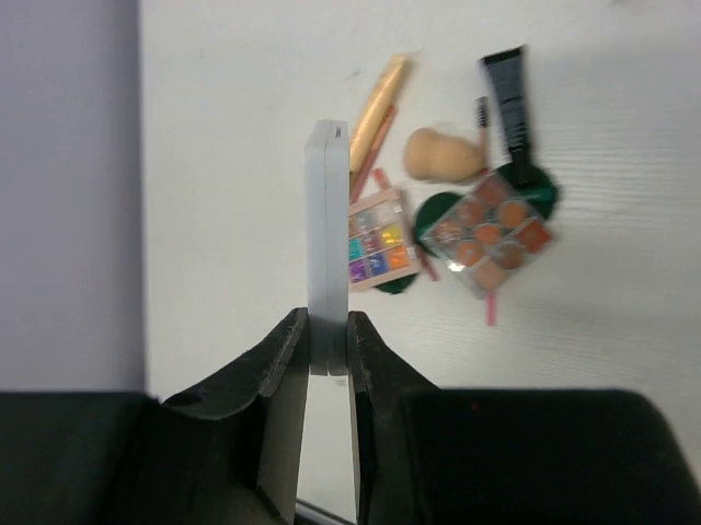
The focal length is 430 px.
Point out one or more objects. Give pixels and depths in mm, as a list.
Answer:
- colourful palette (378,241): 367 mm
- gold tube (378,109): 351 mm
- pink pencil (491,308): 336 mm
- flat white case (326,231): 122 mm
- black tube (509,93): 312 mm
- beige sponge (438,156): 320 mm

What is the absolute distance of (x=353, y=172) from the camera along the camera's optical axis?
0.37m

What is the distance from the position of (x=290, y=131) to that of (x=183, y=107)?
0.468 ft

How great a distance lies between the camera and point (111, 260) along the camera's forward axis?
54.6 centimetres

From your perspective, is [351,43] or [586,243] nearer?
[586,243]

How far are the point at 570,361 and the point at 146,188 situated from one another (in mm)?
465

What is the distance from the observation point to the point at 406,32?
34.6 centimetres

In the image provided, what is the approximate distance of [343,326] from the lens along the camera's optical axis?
0.13 meters

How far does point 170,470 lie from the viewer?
41mm

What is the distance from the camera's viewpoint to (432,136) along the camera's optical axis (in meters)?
0.33

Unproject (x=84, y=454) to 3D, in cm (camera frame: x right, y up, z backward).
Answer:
(-1.9, -1.3, -3.1)

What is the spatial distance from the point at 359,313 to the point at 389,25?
30.6 cm

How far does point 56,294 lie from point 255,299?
0.830 ft

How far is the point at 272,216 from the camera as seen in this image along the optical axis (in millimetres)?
420

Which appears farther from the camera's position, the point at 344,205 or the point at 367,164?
the point at 367,164

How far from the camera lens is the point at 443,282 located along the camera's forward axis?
351mm

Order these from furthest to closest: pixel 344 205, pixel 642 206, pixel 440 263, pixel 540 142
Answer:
pixel 440 263, pixel 540 142, pixel 642 206, pixel 344 205

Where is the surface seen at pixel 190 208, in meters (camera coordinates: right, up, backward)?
(-0.170, 0.067, -0.467)
